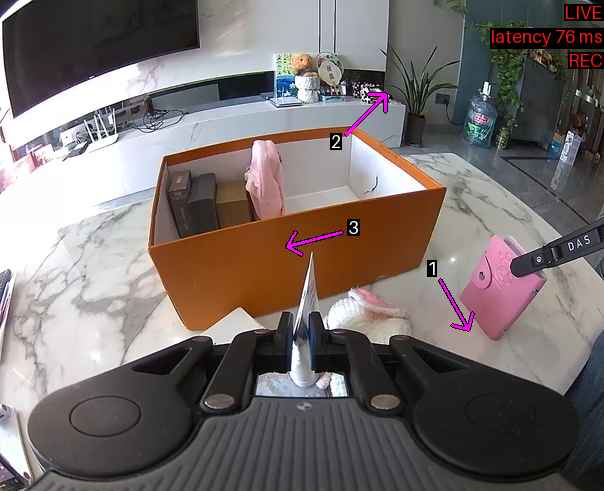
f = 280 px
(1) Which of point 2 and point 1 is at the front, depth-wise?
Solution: point 1
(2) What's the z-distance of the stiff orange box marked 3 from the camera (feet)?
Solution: 0.8
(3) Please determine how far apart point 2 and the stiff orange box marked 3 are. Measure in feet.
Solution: 5.6
